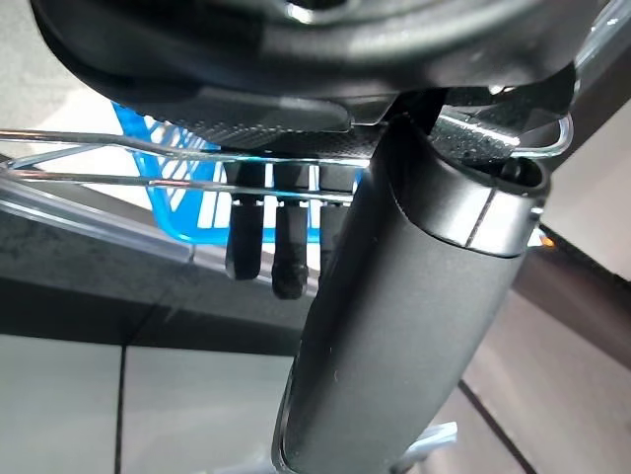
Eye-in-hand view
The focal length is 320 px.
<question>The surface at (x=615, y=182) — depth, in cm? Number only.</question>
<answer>85.1</answer>
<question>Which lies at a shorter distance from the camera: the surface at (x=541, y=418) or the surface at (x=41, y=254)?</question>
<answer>surface at (x=41, y=254)</answer>
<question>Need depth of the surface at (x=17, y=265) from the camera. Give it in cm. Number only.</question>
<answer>55.7</answer>
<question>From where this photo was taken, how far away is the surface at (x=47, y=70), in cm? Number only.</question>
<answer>52.7</answer>
